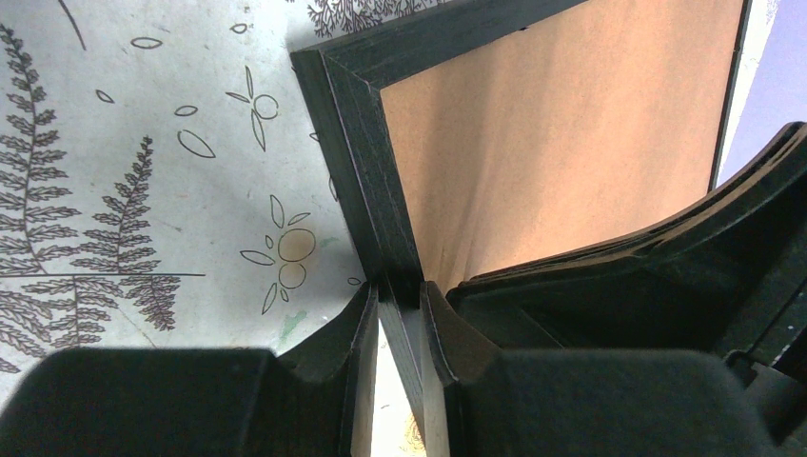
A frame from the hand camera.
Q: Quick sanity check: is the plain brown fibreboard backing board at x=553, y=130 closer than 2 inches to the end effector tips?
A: no
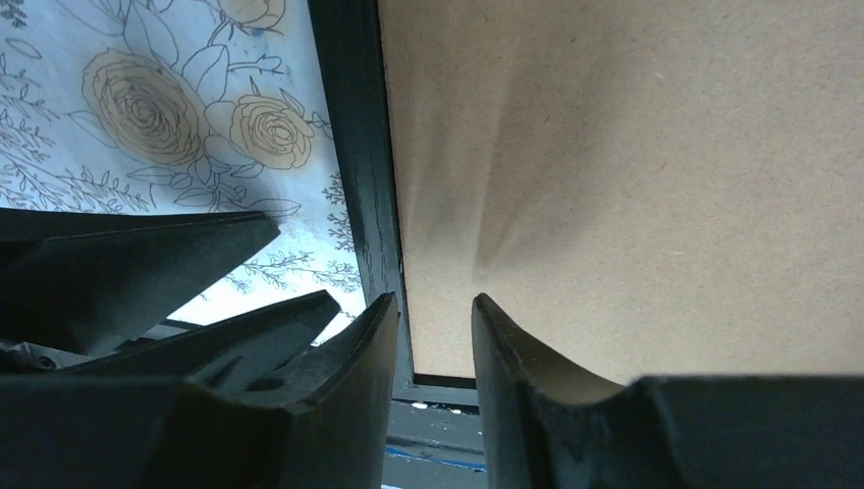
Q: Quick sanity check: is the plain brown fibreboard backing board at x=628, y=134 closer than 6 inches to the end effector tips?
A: yes
